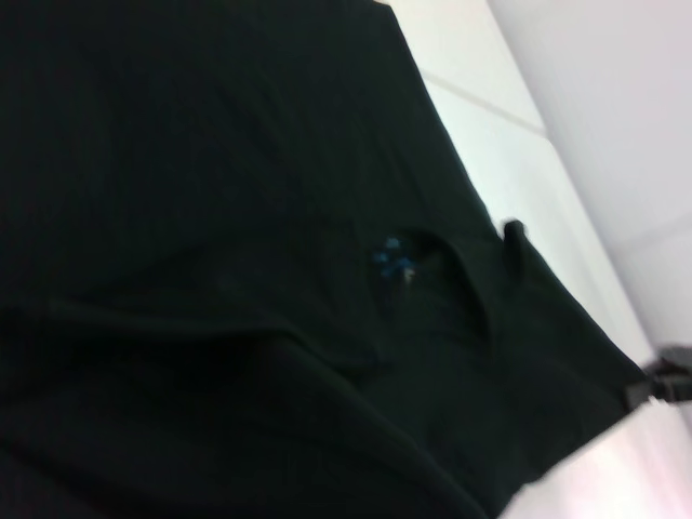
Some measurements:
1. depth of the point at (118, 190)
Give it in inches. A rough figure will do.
11
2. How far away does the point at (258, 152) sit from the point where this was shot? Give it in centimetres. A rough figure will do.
36
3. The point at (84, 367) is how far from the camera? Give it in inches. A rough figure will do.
9
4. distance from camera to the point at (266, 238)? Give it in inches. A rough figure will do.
13
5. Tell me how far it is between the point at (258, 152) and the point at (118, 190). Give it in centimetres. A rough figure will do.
10
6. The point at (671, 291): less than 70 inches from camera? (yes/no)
Yes.
